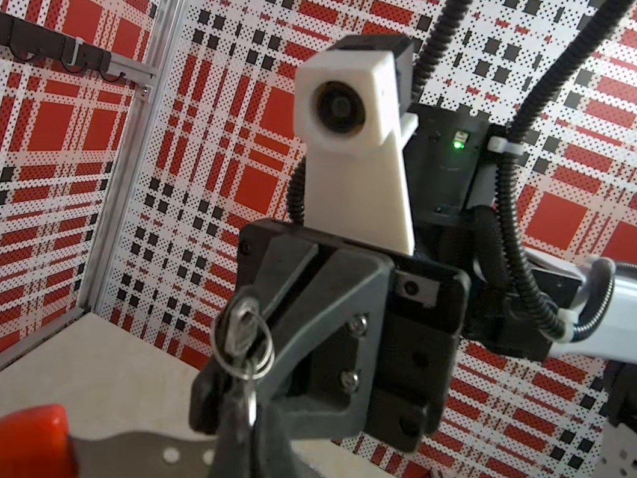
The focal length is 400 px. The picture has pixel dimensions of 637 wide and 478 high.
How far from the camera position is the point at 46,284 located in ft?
2.20

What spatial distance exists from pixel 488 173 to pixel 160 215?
2.199 ft

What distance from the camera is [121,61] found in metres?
0.57

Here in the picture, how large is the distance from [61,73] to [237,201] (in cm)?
35.9

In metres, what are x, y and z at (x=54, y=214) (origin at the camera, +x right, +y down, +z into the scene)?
(-0.442, -0.038, 0.615)

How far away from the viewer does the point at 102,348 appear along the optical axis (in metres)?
0.69

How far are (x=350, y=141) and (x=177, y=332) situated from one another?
0.77 meters

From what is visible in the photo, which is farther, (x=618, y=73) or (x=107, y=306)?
(x=107, y=306)

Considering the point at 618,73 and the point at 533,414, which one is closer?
the point at 618,73

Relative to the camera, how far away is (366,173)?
172 mm

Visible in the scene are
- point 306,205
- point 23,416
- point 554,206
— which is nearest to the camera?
point 23,416

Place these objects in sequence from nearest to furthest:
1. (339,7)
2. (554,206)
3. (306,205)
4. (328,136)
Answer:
(328,136) → (306,205) → (339,7) → (554,206)

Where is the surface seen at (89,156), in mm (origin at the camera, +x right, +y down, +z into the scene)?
(-395, -132, 636)

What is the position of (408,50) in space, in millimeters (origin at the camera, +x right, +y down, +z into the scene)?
(33, -68, 158)

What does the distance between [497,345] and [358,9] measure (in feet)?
1.91

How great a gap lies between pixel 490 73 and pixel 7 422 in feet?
2.44

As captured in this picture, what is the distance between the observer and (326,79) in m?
0.14

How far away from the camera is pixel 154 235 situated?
2.566 feet

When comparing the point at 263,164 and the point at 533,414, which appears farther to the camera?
the point at 533,414

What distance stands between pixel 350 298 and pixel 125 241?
0.76 metres

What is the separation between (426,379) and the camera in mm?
175

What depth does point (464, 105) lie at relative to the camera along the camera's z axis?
0.70m

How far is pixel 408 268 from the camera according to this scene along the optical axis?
181 mm
